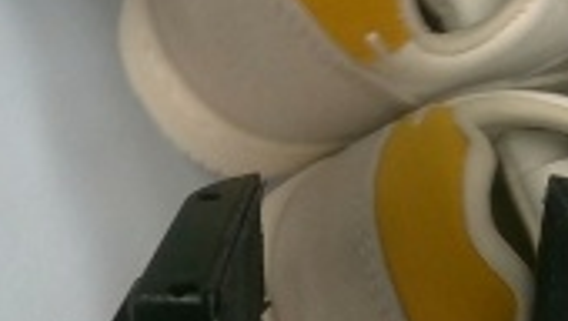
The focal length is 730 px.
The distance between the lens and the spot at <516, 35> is 13 cm.
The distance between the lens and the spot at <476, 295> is 9 cm.
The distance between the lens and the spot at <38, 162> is 17 cm.
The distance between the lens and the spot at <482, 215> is 9 cm.
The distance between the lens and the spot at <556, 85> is 13 cm.
